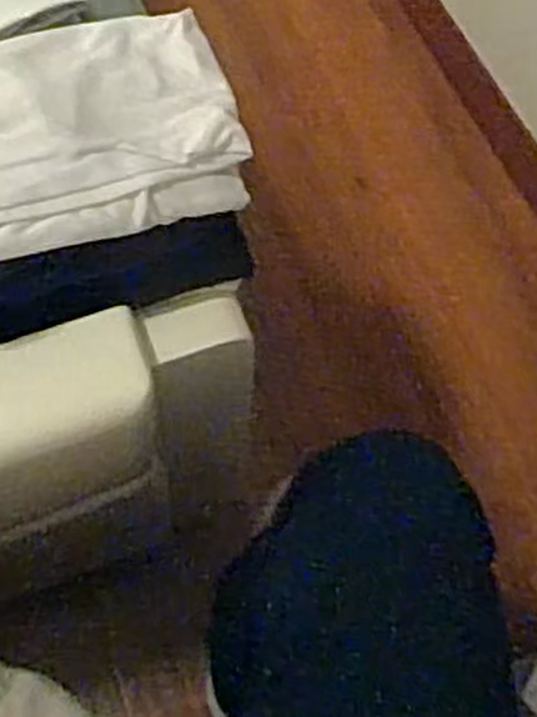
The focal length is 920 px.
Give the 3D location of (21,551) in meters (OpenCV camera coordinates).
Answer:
(-0.213, 0.160, 0.820)

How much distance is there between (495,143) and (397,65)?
19.1 centimetres

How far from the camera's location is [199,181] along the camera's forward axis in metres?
0.600

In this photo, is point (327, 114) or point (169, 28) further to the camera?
point (327, 114)

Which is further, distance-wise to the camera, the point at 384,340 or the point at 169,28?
the point at 384,340

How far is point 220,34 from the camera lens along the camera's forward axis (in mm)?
1352

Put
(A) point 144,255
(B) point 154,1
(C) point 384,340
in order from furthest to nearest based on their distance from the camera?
(B) point 154,1
(C) point 384,340
(A) point 144,255

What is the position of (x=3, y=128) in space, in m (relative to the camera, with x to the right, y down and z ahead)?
(-0.177, -0.153, 0.585)

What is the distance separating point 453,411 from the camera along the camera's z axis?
3.775 ft

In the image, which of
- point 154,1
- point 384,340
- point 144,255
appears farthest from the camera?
point 154,1

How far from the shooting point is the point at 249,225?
4.037 feet

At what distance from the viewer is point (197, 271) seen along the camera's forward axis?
65.5 centimetres

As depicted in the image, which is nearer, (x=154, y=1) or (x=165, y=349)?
(x=165, y=349)

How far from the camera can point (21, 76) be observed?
60.3 cm

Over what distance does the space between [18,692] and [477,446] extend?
2.236ft

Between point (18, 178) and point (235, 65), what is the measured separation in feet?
2.722

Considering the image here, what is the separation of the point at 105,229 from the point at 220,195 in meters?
0.081

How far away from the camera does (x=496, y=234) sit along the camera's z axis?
1219mm

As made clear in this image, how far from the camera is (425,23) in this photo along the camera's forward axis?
1374 mm

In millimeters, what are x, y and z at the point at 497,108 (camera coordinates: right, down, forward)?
(326, -358, 1293)

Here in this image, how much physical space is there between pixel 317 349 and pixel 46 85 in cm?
66.7

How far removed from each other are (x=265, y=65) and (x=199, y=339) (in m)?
0.788

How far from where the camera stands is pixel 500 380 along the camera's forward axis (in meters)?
1.133
